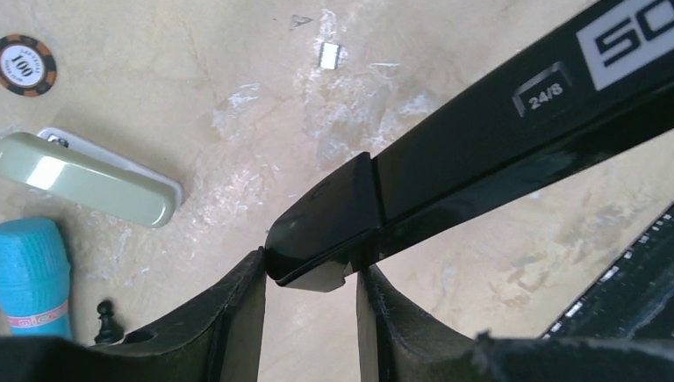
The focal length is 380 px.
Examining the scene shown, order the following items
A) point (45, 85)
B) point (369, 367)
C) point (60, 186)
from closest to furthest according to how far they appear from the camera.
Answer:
point (369, 367) < point (60, 186) < point (45, 85)

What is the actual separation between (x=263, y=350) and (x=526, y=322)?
0.24 meters

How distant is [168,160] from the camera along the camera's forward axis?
11.08 inches

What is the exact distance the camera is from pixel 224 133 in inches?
11.09

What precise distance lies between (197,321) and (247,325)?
27 millimetres

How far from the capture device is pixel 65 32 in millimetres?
255

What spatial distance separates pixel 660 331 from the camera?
361 mm

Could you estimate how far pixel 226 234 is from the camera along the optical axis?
299mm

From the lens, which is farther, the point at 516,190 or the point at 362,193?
the point at 362,193

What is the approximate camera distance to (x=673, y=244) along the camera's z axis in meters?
0.35

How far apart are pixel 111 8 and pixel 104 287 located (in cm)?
20.9

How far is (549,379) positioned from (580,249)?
0.37 meters

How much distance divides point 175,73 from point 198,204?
0.319 feet

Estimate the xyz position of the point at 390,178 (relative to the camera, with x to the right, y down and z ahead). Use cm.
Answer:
(1.4, -0.3, 10.0)

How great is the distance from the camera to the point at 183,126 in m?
0.28

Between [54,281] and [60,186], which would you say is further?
[54,281]

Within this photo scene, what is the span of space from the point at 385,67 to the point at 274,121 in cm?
9.3

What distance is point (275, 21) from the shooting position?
26.9 cm

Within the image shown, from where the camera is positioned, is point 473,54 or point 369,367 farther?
point 473,54

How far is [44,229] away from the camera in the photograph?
0.26 meters

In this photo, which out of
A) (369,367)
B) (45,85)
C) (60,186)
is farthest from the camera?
(45,85)

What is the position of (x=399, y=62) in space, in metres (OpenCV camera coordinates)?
(0.047, -0.096, 0.286)

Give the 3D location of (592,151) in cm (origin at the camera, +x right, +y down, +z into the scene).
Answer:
(4.8, -0.7, 7.1)
